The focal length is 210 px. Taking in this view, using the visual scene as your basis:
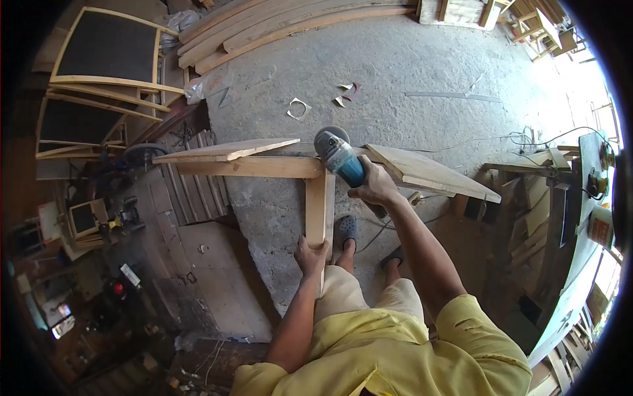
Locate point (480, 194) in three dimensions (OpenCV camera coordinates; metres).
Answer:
(0.365, -0.014, 0.347)

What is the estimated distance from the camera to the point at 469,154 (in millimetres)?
1003

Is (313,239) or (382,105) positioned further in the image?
(382,105)

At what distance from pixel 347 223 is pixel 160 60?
210.6cm

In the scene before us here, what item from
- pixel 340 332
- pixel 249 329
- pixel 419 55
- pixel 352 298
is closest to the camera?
pixel 340 332

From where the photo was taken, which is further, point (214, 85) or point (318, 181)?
point (214, 85)

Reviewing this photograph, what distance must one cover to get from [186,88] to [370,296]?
1965 mm

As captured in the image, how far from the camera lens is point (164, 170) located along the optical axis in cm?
151.5

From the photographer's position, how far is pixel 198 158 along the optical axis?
42.0 centimetres

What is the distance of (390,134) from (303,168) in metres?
0.814

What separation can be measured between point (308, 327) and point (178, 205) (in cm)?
173.6

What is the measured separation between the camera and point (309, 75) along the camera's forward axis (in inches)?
42.48

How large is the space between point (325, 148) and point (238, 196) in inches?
37.96

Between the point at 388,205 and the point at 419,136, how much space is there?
887 millimetres

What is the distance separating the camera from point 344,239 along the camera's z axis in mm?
1171

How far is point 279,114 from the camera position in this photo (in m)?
1.127

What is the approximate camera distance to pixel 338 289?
644 millimetres

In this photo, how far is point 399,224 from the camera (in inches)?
14.65

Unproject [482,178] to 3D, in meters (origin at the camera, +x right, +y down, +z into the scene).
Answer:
(1.115, -0.150, 1.037)

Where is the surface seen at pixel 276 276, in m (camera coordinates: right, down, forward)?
(-0.271, 0.522, 1.340)

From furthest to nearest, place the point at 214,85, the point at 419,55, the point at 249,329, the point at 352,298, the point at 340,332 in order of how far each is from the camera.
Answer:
the point at 249,329
the point at 214,85
the point at 419,55
the point at 352,298
the point at 340,332

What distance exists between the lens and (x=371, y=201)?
1.363ft
